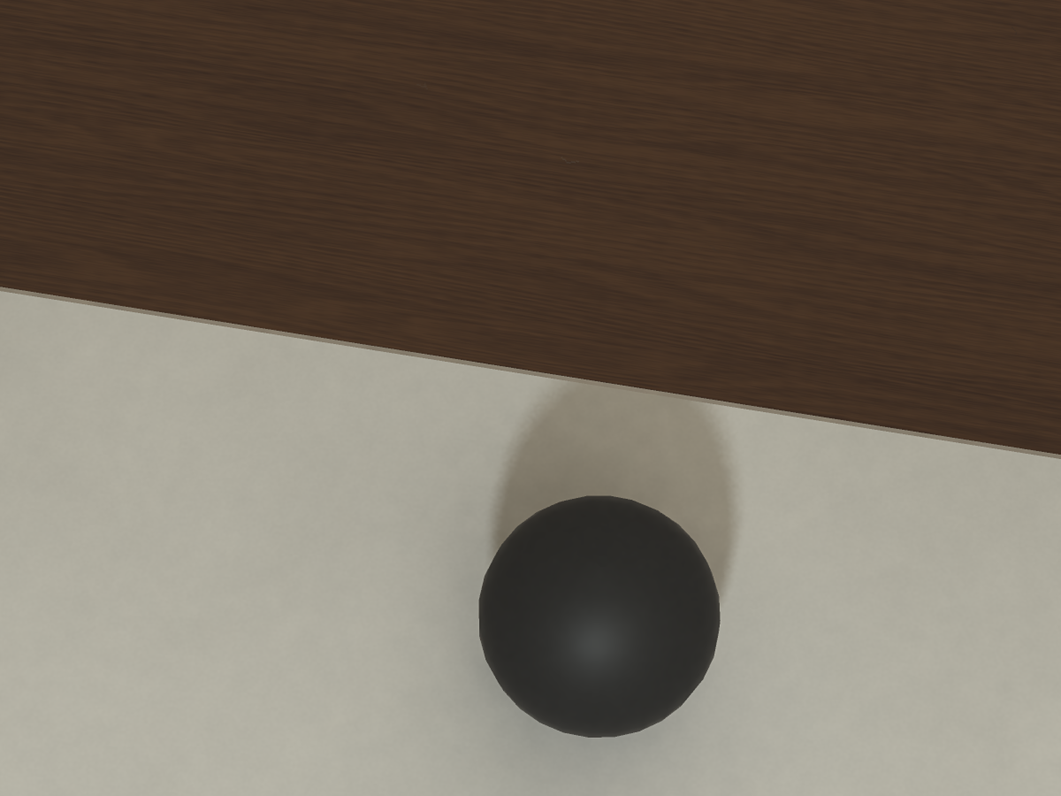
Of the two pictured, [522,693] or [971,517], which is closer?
[522,693]

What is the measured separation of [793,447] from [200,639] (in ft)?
0.356

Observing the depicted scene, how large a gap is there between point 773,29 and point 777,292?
0.123 meters

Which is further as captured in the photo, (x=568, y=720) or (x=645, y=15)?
(x=645, y=15)

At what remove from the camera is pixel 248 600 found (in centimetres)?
65.7

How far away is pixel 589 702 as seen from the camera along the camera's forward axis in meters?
0.619

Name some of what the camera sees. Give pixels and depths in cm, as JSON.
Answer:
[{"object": "ball", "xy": [599, 616], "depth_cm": 61.4}]

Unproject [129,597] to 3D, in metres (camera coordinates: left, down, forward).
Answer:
(0.068, 0.034, 0.657)

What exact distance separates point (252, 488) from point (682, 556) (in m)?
0.086

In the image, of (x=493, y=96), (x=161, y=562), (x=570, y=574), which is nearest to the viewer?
(x=570, y=574)

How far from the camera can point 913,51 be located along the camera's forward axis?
1.546 m

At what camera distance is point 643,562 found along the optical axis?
61.8cm

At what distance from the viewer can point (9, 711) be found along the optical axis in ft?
2.119

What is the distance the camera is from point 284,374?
0.678m

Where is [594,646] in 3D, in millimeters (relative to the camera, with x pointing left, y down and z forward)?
(-10, 40, 614)

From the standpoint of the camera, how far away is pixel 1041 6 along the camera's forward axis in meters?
1.558

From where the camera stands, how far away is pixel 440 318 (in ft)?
4.863
